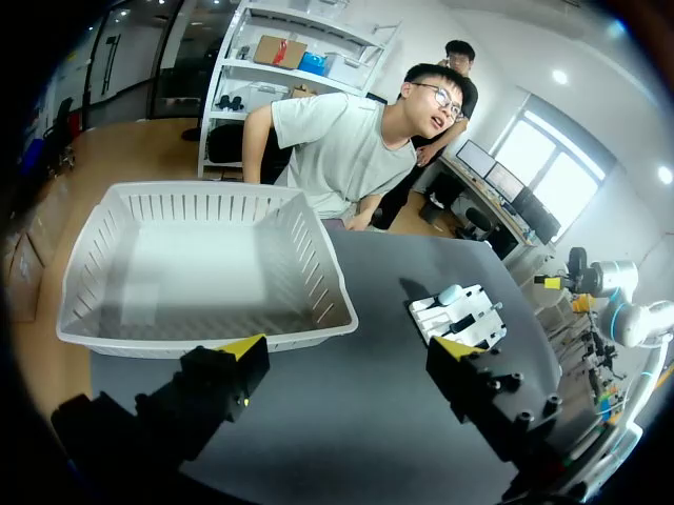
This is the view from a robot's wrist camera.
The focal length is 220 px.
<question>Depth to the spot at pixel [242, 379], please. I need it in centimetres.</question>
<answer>7.3 cm</answer>
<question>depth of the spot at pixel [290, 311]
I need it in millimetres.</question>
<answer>281 mm</answer>
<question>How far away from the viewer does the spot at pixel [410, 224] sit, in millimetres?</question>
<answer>2248 mm</answer>
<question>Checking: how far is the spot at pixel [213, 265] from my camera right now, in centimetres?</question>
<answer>27.1 cm</answer>
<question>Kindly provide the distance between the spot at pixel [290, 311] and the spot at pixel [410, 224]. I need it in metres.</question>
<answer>2.143 m</answer>
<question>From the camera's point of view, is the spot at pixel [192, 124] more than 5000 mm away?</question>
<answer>no</answer>
